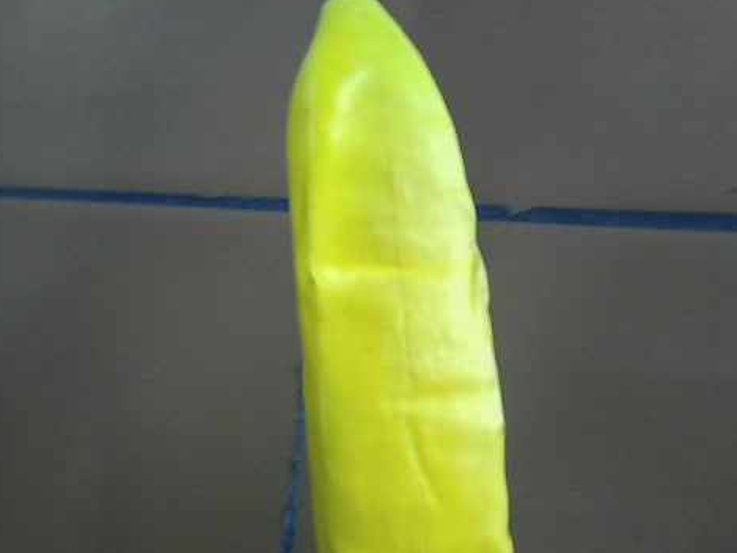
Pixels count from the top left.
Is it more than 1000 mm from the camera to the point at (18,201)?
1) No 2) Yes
1
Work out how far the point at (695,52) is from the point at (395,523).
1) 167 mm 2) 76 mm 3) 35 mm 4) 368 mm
4
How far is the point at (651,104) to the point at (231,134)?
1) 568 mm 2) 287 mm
2
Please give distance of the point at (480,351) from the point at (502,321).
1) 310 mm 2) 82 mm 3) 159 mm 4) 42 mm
1
